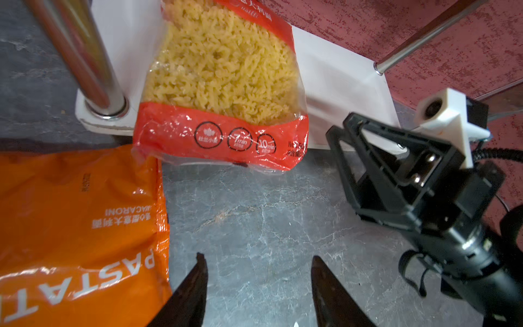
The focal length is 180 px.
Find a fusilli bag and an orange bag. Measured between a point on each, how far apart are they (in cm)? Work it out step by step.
Fusilli bag: at (222, 106), depth: about 15.6 cm
Orange bag: at (84, 226), depth: about 14.0 cm
Difference across the image: about 13.6 cm
Depth difference = 15.6 - 14.0 = 1.6 cm
Distance = sqrt(difference across the image^2 + depth difference^2) = sqrt(13.6^2 + 1.6^2) = 13.7 cm
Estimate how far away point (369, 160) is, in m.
0.150
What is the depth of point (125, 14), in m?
0.185
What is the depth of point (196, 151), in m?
0.142
